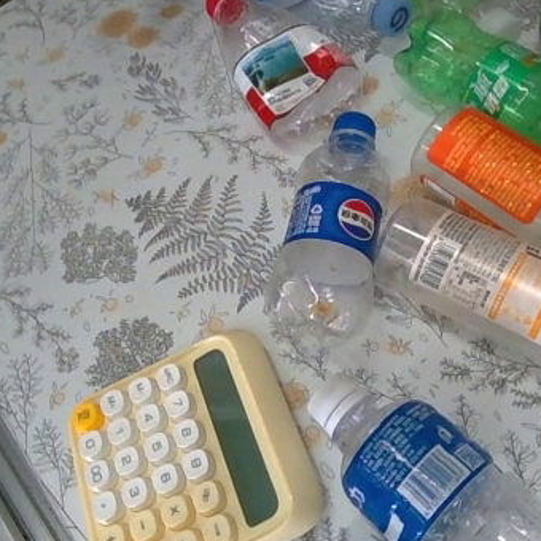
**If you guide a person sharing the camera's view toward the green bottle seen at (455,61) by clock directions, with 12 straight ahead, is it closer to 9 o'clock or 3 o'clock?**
3 o'clock

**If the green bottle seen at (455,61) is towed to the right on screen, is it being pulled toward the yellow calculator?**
no

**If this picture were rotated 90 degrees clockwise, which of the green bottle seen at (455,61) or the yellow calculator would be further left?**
the yellow calculator

